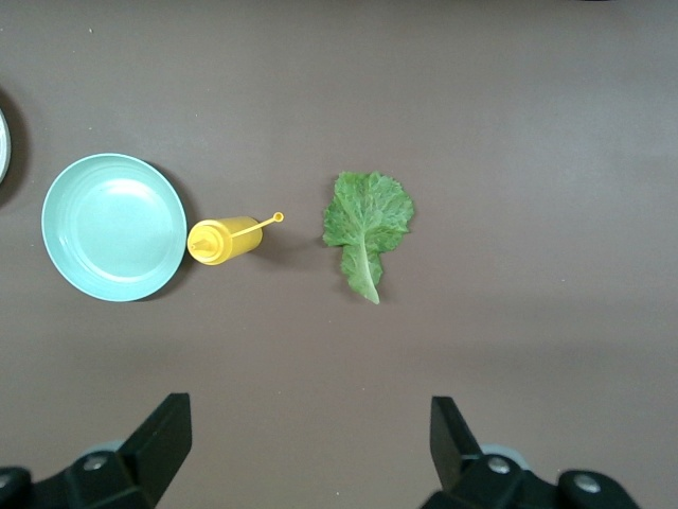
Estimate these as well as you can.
> In gripper coordinates, how is the leaf located at [371, 209] offset from the fingertips?
5.3 centimeters right / 7.7 centimeters up / 38.4 centimeters forward
> The yellow squeeze bottle located at [217, 241] is the target. How far do I shift sideways and vertically to align?
11.2 centimeters left / 4.5 centimeters up
> What's the remaining forward stroke to the yellow squeeze bottle located at [217, 241]?
25.8 centimeters
